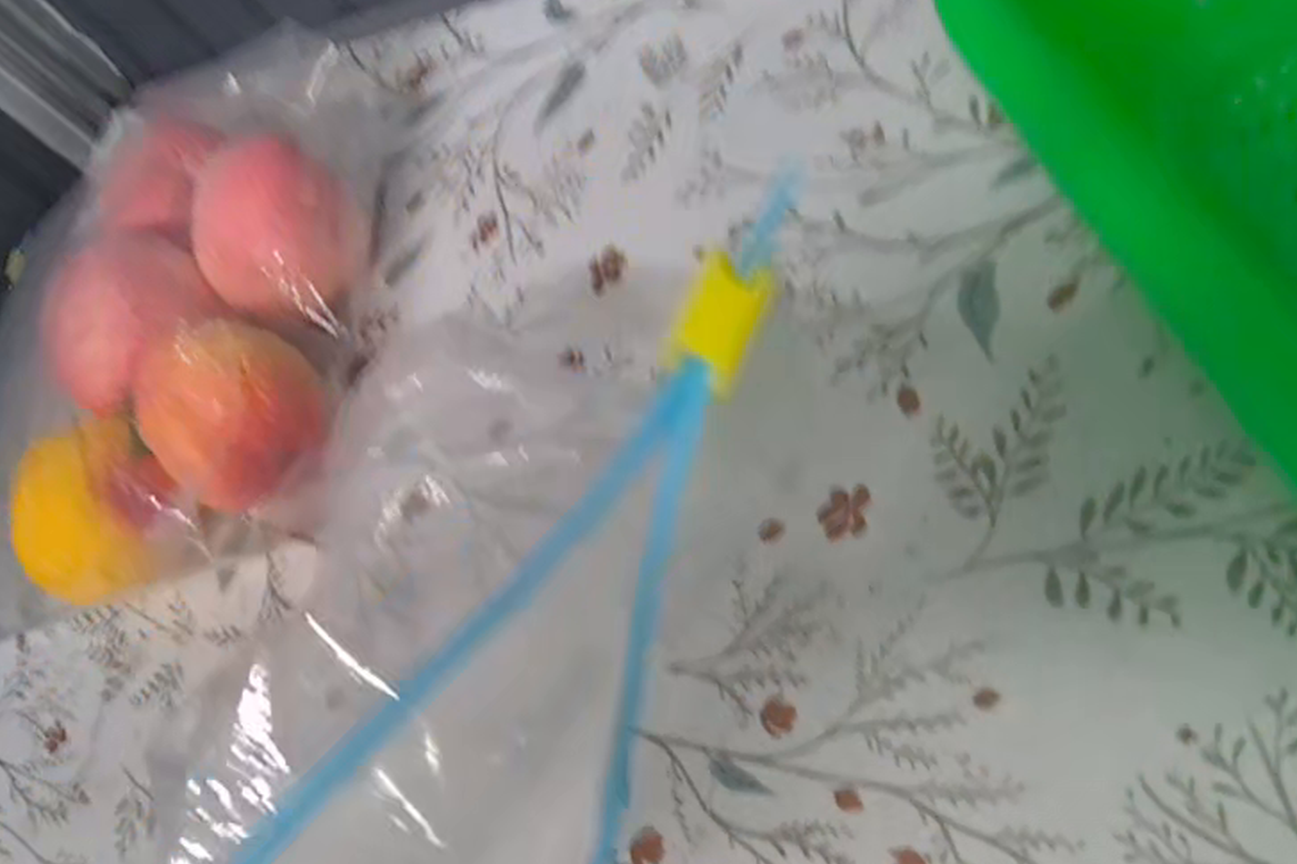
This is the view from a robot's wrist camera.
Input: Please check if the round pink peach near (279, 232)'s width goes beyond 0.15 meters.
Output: no
